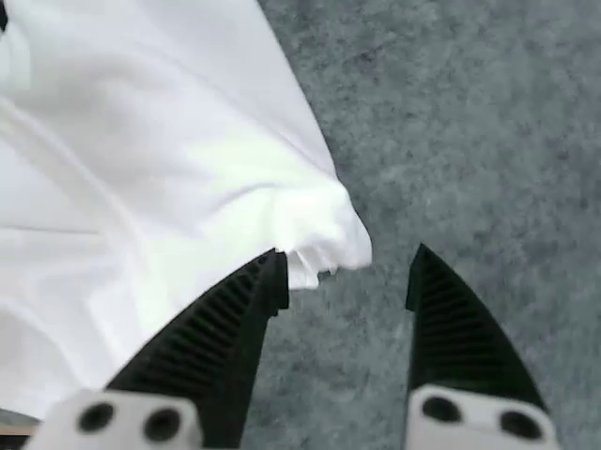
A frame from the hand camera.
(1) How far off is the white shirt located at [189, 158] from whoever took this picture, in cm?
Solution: Roughly 17.4cm from the viewpoint.
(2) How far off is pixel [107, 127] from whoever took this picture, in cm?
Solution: Roughly 17.0cm from the viewpoint.
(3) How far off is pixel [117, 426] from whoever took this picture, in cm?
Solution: Roughly 7.2cm from the viewpoint.
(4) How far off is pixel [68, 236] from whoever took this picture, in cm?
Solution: Roughly 18.9cm from the viewpoint.
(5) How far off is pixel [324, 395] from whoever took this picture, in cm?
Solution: Roughly 22.6cm from the viewpoint.
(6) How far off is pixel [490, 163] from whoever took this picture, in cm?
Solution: Roughly 17.8cm from the viewpoint.
